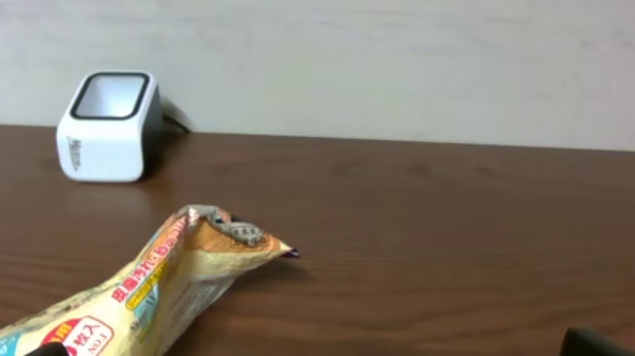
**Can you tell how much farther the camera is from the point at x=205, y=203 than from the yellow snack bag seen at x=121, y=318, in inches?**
9.2

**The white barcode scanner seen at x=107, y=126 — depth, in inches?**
18.6

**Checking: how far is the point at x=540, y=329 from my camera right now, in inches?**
12.9

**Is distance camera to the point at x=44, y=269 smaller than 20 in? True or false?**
true

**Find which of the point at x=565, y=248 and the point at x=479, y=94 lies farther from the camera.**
point at x=479, y=94

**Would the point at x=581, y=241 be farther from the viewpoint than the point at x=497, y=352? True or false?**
true

